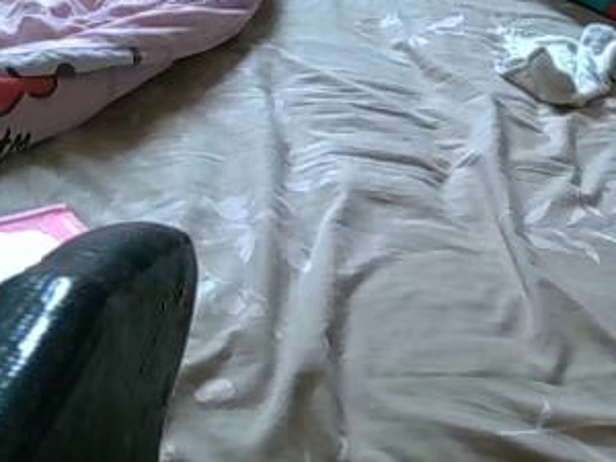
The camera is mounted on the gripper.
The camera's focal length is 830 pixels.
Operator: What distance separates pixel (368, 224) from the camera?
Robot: 651mm
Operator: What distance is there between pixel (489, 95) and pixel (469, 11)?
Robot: 213mm
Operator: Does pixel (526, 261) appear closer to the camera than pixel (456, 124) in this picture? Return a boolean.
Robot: True
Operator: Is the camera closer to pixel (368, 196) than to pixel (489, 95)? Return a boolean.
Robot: True
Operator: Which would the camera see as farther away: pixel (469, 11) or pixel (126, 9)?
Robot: Pixel (469, 11)
